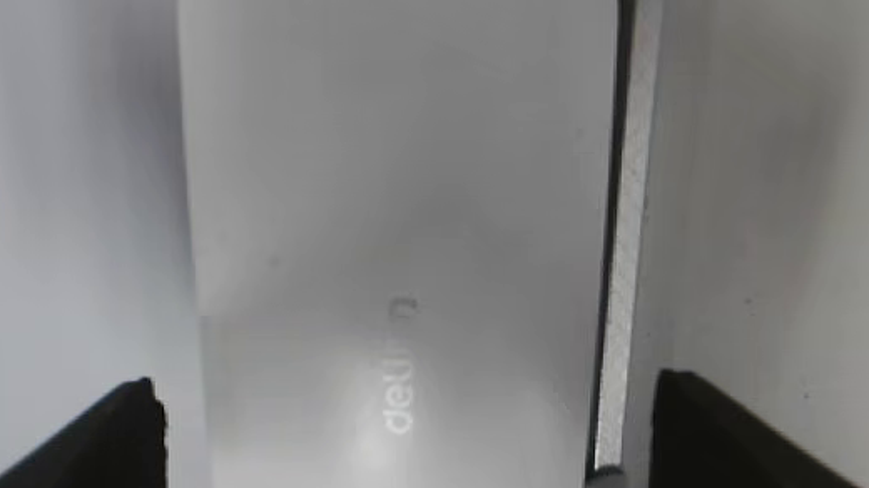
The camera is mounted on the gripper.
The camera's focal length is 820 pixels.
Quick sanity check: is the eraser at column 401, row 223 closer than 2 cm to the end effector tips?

No.

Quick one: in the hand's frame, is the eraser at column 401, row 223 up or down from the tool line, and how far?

2.7 cm up.

